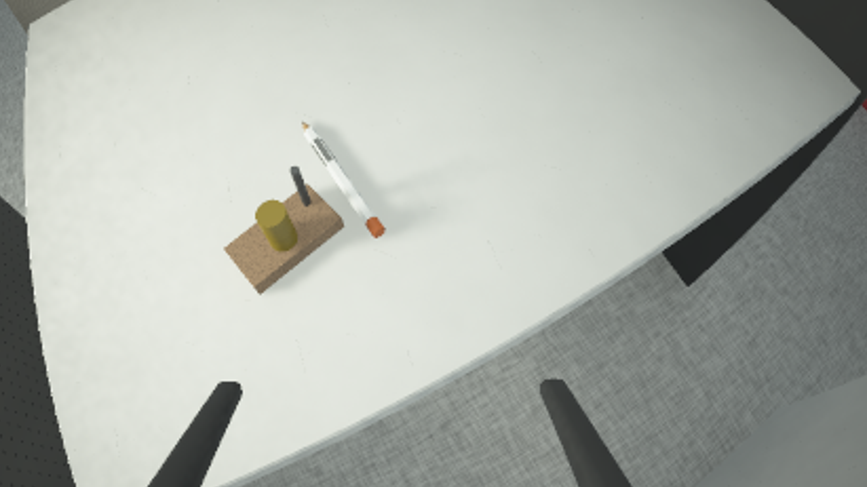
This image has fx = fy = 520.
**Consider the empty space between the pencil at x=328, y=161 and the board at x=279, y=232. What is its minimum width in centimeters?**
1.3 centimetres

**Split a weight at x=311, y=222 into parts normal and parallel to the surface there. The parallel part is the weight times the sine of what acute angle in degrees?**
1 degree

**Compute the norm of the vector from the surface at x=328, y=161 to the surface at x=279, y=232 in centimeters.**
9.2 centimetres

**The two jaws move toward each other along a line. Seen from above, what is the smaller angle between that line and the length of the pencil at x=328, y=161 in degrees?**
59 degrees

